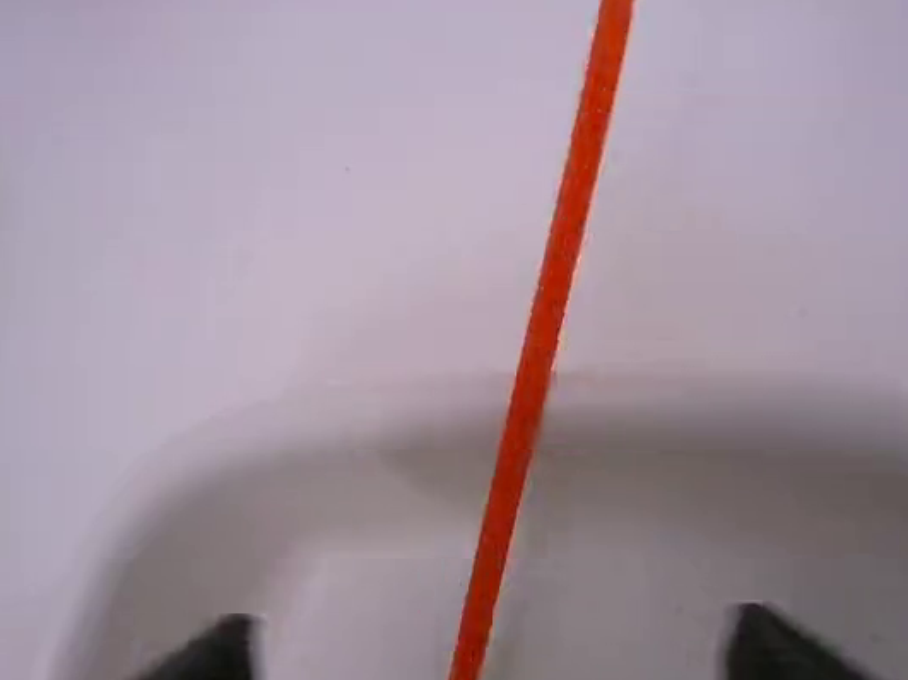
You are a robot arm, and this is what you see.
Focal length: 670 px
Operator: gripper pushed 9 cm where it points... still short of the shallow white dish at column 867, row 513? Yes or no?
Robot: No
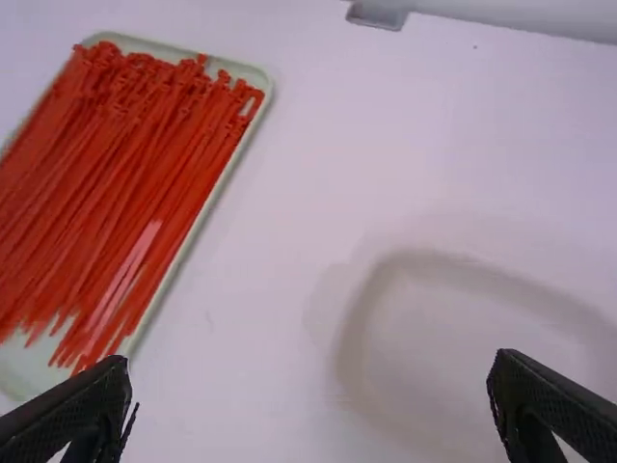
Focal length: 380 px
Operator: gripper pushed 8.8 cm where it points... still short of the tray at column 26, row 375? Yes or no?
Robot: Yes
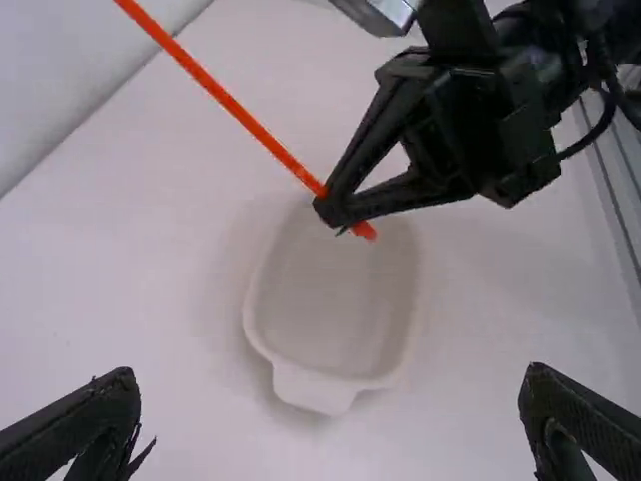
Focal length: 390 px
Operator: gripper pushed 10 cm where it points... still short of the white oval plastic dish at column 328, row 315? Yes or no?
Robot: Yes
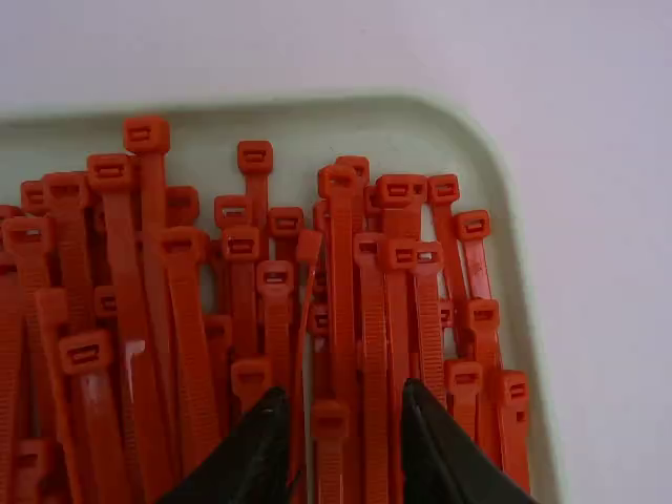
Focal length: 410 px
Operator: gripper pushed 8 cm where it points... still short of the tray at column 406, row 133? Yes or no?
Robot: No
